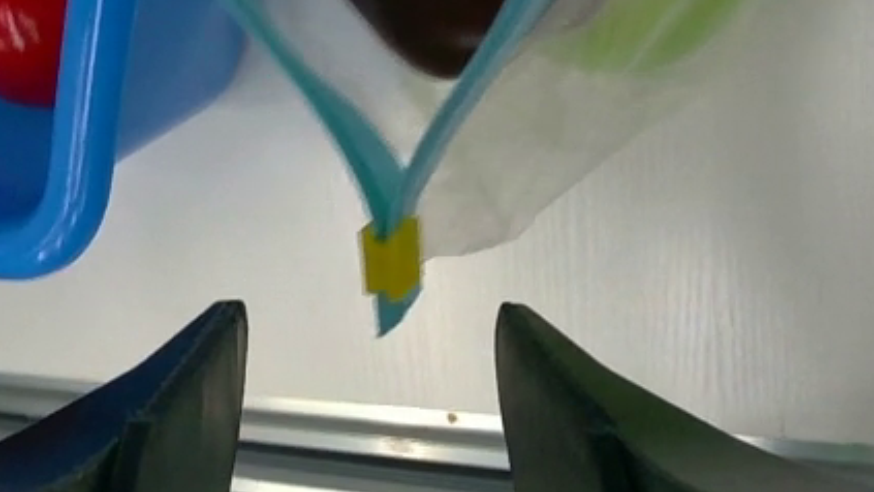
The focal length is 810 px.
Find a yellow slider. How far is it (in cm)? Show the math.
Location: (391, 255)
Opposite edges: (390, 232), (390, 302)
Apparent size = 302 - 232 = 70 px
Actual size ≈ 1.4 cm
Distance from the camera = focal length * actual size / apparent size = 810 * 1.4 / 70 = 16.2 cm
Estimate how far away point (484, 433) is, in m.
0.337
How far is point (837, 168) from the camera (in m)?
0.261
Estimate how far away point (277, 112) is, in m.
0.332
